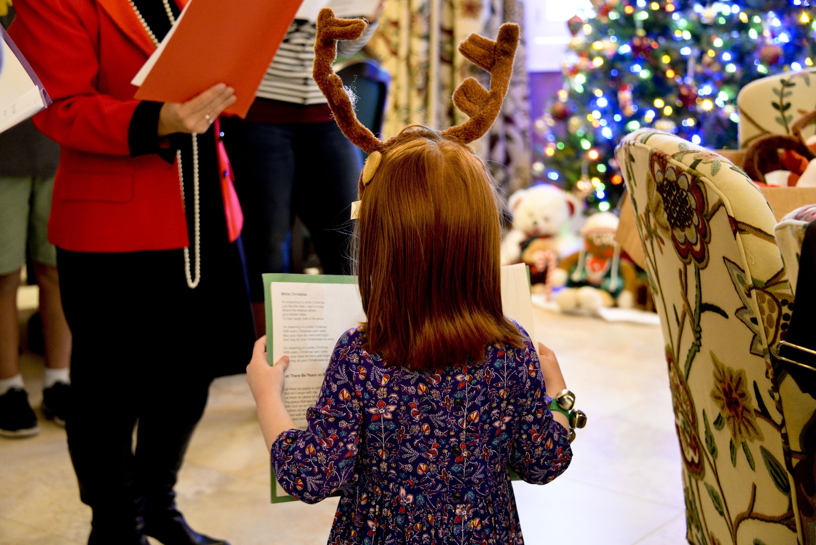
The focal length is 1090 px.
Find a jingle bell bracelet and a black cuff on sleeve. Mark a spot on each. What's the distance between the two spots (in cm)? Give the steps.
Jingle bell bracelet: at (568, 410), depth ≈ 140.2 cm
Black cuff on sleeve: at (144, 129), depth ≈ 157.5 cm
Gap across the image ≈ 70.4 cm
Depth gap = 157.5 - 140.2 = 17.3 cm
Total distance = √(gap across the image² + depth gap²) = √(70.4² + 17.3²) = 72.5 cm
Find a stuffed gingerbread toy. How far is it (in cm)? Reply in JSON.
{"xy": [595, 270], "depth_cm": 389.8}
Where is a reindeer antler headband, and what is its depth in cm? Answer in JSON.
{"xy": [462, 95], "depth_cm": 139.4}
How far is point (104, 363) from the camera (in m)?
1.662
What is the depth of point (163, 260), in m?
1.686
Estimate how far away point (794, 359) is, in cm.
111.5
